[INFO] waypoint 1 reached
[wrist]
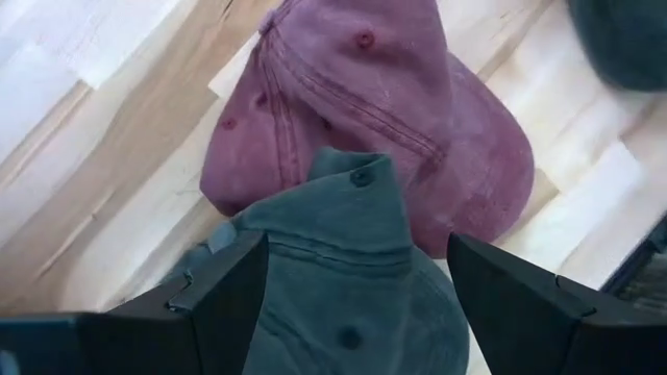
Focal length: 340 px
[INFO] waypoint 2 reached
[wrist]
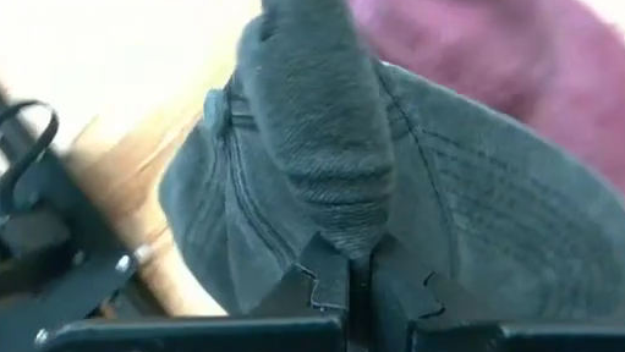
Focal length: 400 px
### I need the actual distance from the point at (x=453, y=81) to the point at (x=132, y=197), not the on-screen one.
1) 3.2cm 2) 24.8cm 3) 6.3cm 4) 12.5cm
2)

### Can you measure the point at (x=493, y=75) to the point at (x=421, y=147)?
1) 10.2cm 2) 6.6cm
1)

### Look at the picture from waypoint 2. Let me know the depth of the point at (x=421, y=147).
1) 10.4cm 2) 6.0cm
1)

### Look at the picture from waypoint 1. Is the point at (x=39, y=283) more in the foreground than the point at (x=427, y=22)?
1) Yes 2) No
2)

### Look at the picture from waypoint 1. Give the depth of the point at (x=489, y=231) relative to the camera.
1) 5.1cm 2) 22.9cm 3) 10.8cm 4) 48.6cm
2)

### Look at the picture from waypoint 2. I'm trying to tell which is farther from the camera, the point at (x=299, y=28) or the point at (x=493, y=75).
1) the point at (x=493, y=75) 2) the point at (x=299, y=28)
1)

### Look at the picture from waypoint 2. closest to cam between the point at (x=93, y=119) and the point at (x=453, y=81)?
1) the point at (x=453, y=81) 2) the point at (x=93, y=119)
1)

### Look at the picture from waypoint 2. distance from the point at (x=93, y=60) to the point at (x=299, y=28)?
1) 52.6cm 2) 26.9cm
2)

